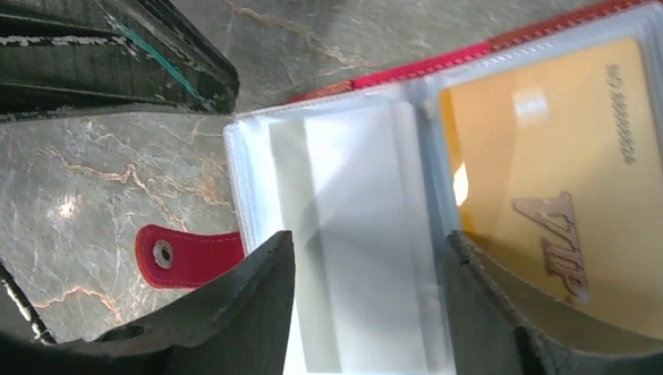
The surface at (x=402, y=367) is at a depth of 6 in.
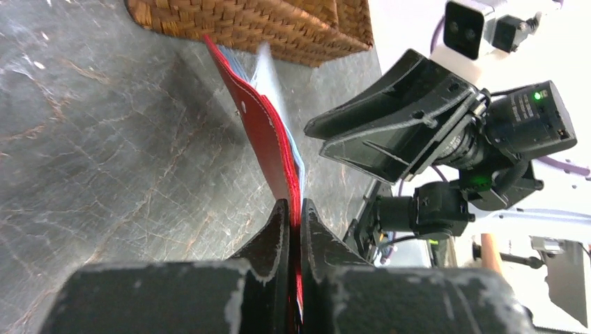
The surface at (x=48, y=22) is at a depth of 6 in.
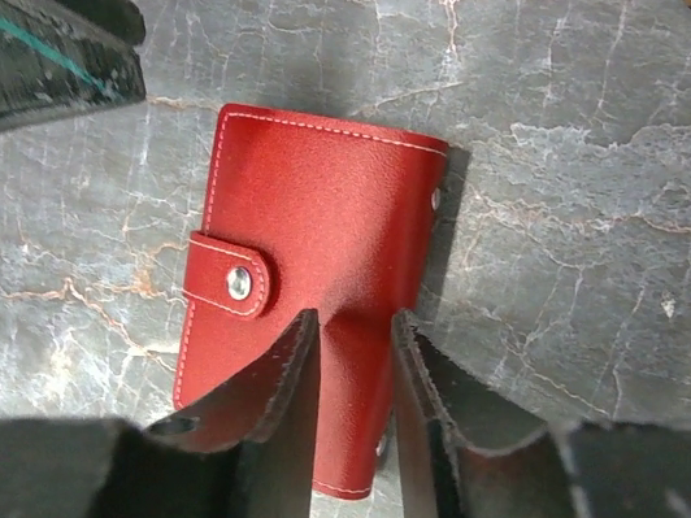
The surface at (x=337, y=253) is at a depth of 6 in.
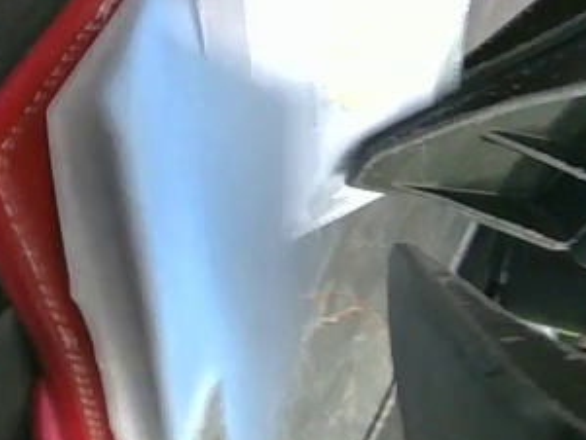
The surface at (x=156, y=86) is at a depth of 5 in.
